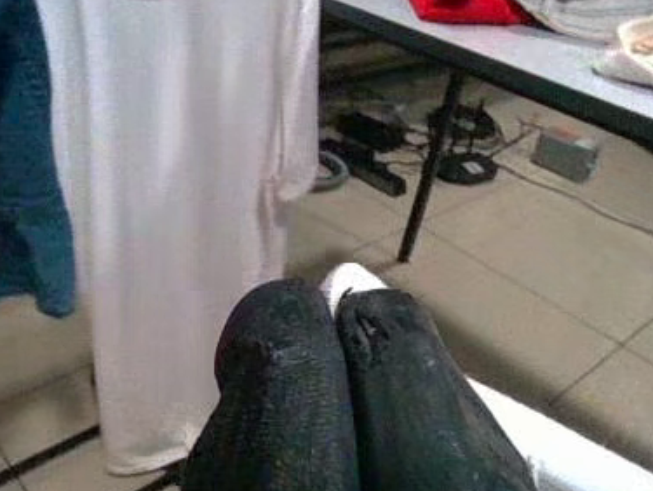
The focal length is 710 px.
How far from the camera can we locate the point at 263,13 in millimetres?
705

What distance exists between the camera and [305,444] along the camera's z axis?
6.4 centimetres

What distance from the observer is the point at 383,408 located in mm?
68

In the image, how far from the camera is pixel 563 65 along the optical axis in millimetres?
652

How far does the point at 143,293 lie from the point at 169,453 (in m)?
0.297

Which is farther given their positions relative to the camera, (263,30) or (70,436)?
(70,436)

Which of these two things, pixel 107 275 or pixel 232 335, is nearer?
pixel 232 335

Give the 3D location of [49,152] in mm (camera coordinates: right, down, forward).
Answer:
(-233, -78, 569)

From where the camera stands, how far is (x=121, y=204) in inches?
30.17

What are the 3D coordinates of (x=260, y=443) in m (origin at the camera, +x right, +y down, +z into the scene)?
(-0.006, 0.019, 0.065)

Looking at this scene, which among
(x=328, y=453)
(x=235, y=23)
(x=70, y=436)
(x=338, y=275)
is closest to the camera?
(x=328, y=453)

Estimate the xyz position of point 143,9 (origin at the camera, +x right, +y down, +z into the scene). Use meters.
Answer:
(-0.179, -0.229, 0.672)

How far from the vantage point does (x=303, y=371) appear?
71mm

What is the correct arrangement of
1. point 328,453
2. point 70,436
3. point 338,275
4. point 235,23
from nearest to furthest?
1. point 328,453
2. point 338,275
3. point 235,23
4. point 70,436

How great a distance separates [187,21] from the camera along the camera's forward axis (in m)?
0.692

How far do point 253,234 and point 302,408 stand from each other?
77.7 cm

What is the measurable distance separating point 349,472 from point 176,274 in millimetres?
803

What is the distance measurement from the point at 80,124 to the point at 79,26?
9.8cm

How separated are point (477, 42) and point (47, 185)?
0.419 m

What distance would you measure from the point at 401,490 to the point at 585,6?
0.741 metres

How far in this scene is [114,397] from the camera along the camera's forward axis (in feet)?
3.036

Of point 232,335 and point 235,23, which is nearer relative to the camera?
point 232,335

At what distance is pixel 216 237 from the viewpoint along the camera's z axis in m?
0.837
